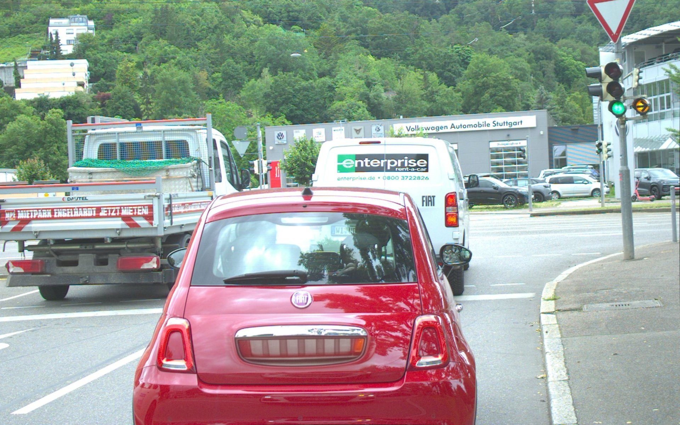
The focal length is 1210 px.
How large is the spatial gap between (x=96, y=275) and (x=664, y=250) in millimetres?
10390

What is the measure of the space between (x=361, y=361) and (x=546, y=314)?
27.2 feet

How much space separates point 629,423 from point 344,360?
2590 mm

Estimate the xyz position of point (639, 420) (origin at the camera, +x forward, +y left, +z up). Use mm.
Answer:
(7230, -1799, -1255)

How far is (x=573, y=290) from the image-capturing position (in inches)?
567

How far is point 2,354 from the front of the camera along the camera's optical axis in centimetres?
1103

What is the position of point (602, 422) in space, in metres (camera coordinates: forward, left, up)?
(7.22, -1.57, -1.27)

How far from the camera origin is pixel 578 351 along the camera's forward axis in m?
9.95

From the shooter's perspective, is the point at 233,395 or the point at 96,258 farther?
the point at 96,258

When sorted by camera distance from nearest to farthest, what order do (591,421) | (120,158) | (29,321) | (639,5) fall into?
(591,421) → (29,321) → (120,158) → (639,5)

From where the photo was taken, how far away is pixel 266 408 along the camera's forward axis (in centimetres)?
518

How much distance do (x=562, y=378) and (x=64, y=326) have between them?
630cm

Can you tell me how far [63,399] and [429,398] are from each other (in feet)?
14.2

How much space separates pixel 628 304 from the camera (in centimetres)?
1268

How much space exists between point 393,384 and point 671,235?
21.0 metres

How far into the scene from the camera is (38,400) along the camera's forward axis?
8752 mm

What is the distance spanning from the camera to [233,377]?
522 centimetres

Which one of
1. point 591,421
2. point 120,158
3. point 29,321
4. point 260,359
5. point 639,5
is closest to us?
point 260,359

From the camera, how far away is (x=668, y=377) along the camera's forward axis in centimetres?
852

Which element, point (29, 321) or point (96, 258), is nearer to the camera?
point (29, 321)

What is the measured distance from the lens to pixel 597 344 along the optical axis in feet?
33.6

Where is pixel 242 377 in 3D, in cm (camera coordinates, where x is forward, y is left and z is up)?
(519, 41, -72)
